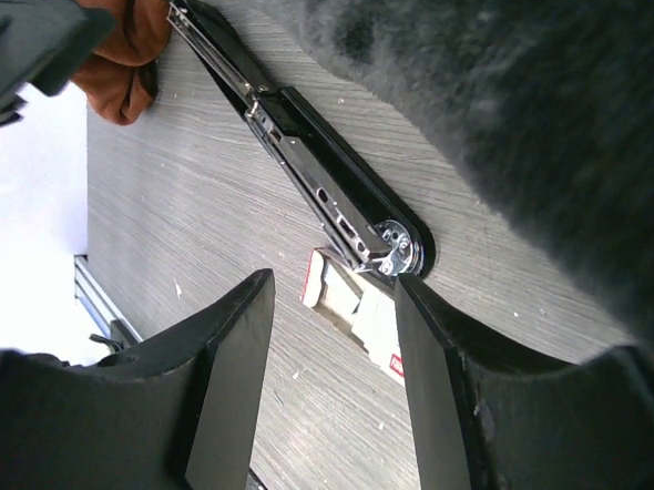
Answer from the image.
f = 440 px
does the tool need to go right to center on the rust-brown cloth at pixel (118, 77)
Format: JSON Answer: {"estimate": false}
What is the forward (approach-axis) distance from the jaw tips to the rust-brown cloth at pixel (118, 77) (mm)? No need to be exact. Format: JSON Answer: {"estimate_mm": 287}
